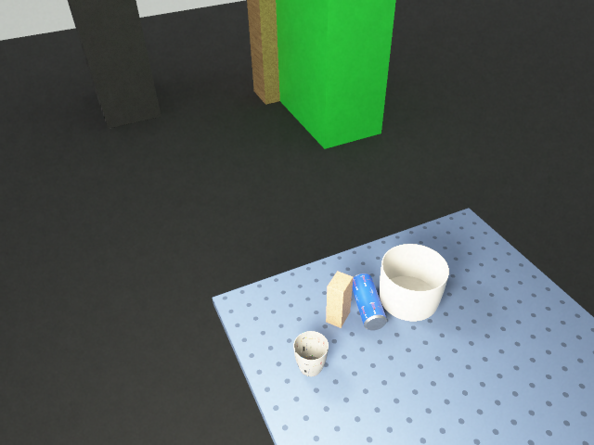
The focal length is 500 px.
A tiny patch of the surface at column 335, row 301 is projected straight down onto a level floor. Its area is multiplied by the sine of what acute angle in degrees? 0
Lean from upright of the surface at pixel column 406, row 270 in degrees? 5
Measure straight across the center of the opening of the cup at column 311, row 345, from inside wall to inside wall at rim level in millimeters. 68
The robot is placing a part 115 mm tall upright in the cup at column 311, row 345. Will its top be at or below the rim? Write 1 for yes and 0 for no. 0
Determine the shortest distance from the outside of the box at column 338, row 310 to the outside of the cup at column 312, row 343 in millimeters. 84
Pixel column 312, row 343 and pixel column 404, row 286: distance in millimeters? 297
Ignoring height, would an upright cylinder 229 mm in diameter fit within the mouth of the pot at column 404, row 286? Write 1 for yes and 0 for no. 0
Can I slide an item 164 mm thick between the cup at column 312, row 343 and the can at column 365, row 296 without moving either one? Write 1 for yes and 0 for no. 0
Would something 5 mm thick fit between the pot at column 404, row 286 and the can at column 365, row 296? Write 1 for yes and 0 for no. 1
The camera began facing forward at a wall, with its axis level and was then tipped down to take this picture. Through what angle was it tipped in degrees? 41
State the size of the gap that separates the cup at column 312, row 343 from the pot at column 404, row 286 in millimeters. 193
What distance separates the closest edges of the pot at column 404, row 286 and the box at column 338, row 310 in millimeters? 76
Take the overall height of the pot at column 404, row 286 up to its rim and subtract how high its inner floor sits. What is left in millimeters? 105
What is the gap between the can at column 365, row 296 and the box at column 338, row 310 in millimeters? 16
